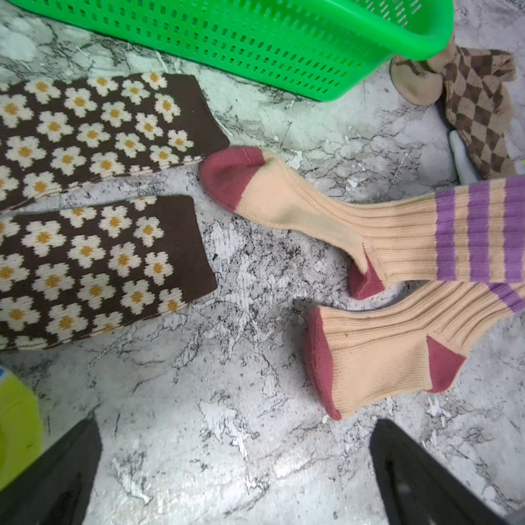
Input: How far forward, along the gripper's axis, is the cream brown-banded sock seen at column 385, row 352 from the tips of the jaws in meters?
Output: 0.127
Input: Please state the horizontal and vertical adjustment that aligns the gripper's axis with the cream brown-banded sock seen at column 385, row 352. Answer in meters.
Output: right by 0.130; down by 0.083
